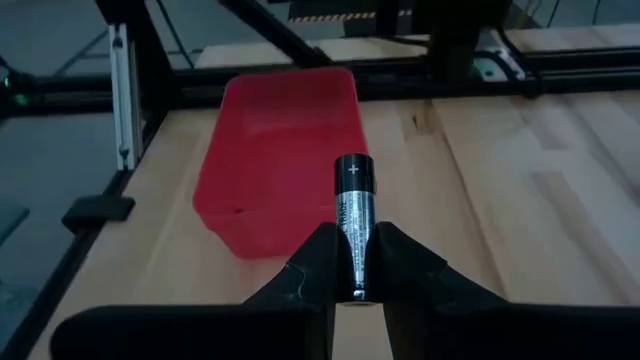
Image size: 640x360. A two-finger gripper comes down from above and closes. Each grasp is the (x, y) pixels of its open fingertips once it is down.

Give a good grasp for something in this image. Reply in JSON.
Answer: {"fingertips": [[87, 232], [110, 191]]}

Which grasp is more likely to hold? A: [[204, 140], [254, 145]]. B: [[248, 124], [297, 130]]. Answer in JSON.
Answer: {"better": "A", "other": "misses"}

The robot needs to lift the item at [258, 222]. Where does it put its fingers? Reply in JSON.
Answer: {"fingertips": [[200, 149], [254, 149]]}

